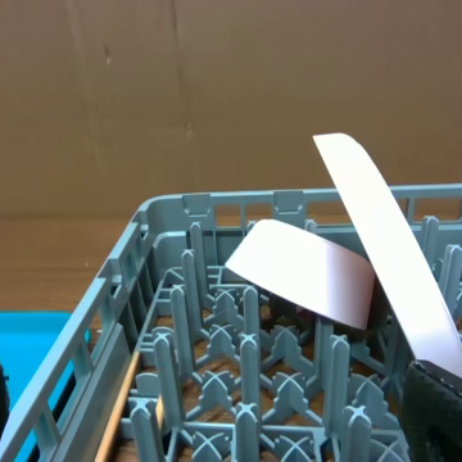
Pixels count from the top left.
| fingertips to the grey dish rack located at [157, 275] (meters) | 0.351 |
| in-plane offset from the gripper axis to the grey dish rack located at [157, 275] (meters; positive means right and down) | (-0.050, 0.157) |
